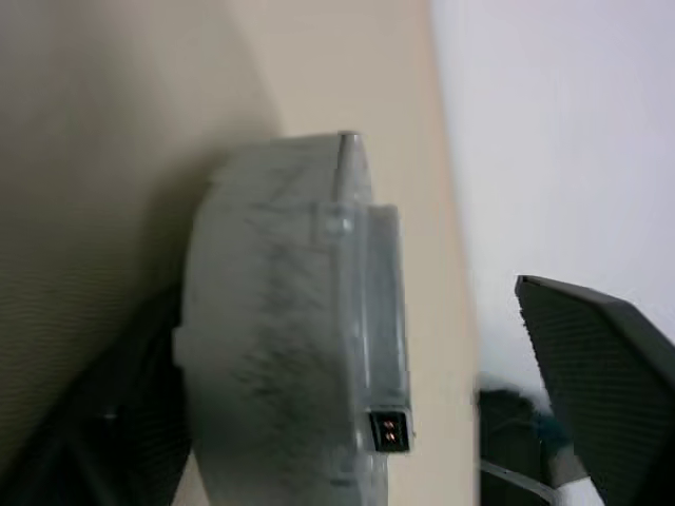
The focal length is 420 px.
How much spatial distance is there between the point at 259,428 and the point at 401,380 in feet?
0.083

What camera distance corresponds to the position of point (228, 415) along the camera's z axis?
0.222ft

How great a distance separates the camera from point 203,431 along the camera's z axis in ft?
0.227

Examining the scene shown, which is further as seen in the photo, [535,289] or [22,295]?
[535,289]

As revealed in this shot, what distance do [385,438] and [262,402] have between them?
0.074 feet

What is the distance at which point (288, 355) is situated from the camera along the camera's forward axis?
0.065 metres

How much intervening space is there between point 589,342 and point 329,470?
50 mm

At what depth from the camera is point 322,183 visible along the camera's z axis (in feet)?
0.237

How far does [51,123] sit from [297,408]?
0.214ft

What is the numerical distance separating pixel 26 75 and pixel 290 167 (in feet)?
0.155

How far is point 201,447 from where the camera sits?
0.229ft

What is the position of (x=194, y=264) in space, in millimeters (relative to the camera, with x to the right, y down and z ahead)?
(-24, 2, 68)

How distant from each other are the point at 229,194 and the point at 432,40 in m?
0.382

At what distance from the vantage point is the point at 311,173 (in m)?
0.076

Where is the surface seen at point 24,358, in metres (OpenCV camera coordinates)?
(-0.048, 0.016, 0.064)

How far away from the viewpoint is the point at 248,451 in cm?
6.8

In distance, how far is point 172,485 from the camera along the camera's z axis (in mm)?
72

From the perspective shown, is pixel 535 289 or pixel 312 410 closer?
pixel 312 410

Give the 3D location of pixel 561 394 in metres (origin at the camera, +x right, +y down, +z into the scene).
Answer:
(0.045, 0.028, 0.083)

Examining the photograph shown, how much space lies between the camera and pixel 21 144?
0.068 meters
